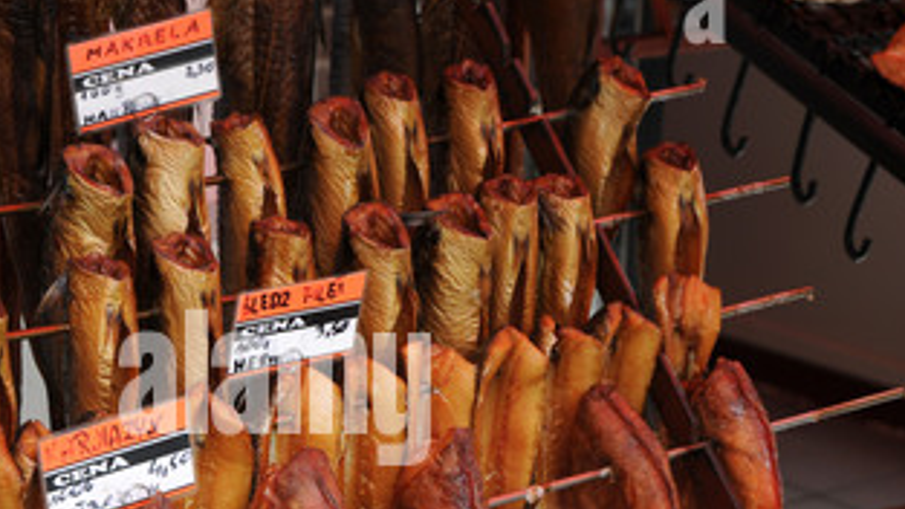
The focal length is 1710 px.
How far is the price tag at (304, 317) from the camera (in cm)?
220.7
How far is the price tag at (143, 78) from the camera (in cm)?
234.8
